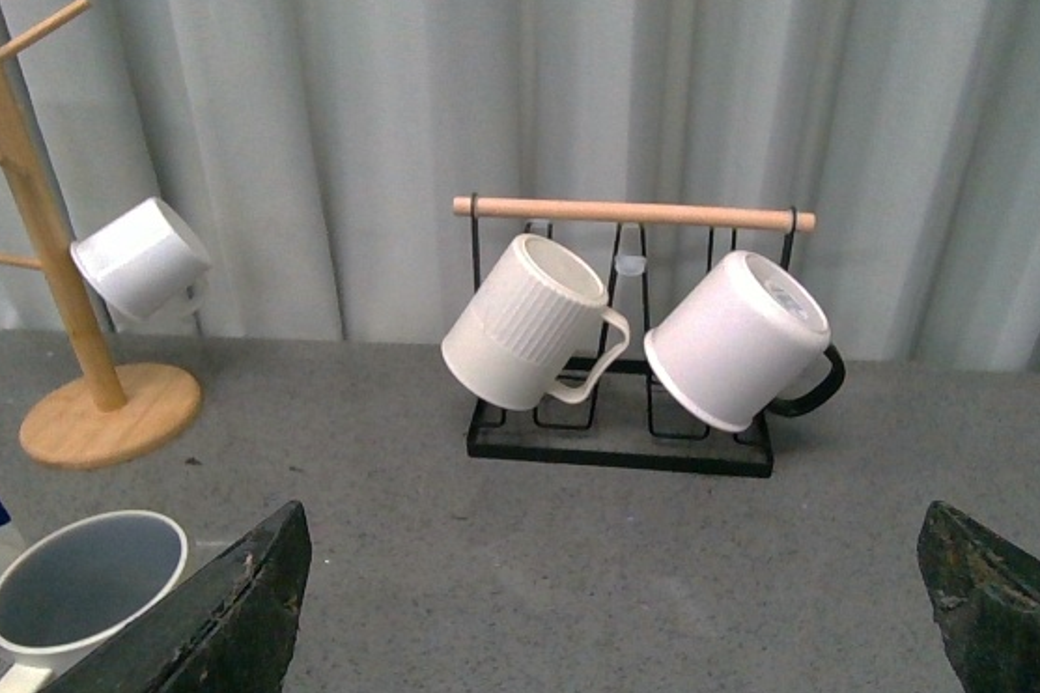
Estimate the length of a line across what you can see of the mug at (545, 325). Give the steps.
Actual span ≈ 11.7 cm
Opposite edges: (490, 403), (589, 265)
Apparent span = √((589 − 490)² + (403 − 265)²) = 170 px
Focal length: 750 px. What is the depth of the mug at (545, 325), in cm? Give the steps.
Distance from the camera = focal length × actual span ÷ apparent span = 750 × 11.7 ÷ 170 = 51.6 cm
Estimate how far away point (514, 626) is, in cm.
42.4
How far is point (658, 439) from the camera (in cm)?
56.6
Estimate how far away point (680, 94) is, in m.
0.609
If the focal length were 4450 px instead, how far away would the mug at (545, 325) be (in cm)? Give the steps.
Distance from the camera = focal length × actual span ÷ apparent span = 4450 × 11.7 ÷ 170 = 306.3 cm
